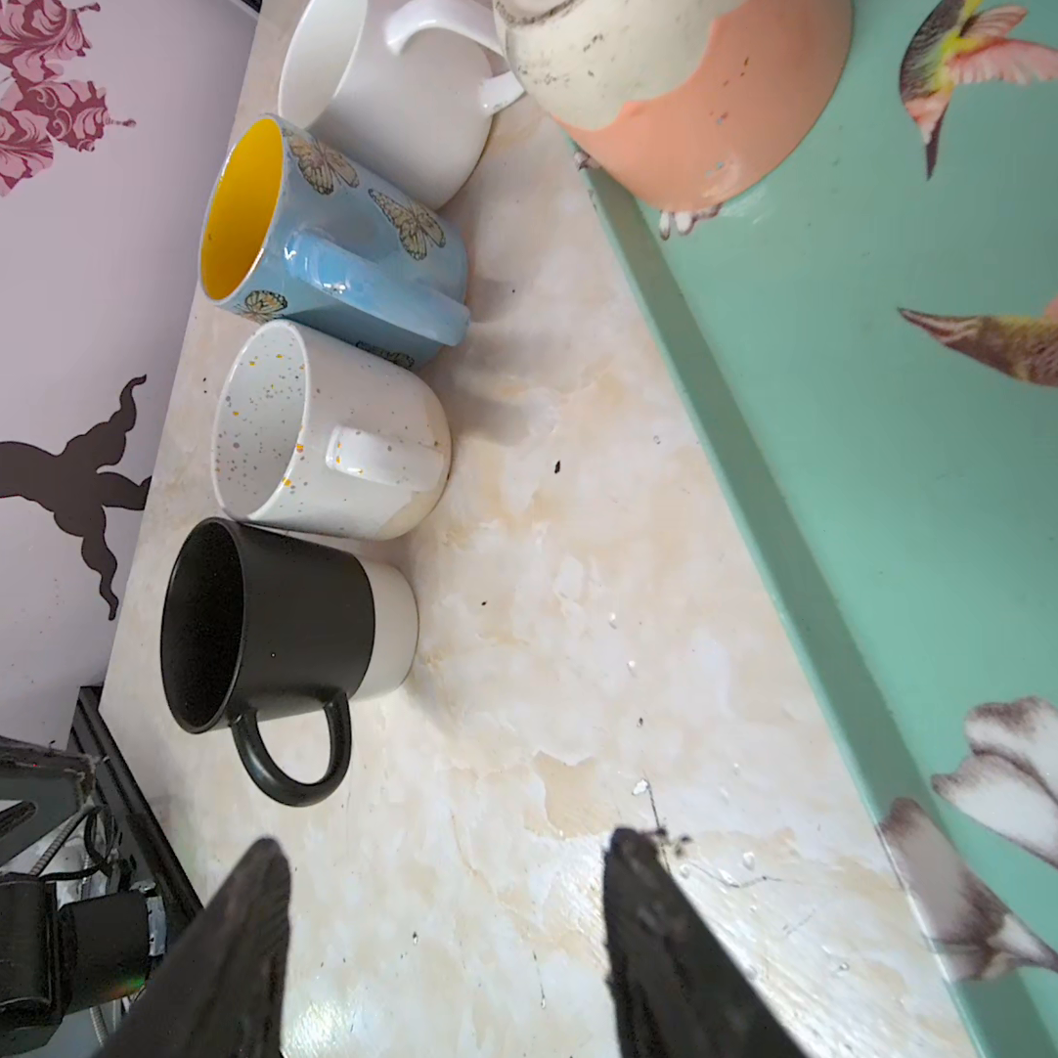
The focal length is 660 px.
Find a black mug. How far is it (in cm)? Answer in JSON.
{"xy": [287, 622], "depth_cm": 28.5}
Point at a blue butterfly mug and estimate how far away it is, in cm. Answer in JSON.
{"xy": [321, 250], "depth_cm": 26.8}
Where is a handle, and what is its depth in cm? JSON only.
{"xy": [282, 788], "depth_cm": 28.2}
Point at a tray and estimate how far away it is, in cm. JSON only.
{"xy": [1005, 540], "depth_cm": 17.1}
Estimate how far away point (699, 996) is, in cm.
6.4
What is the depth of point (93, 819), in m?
0.598
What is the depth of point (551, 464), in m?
0.293
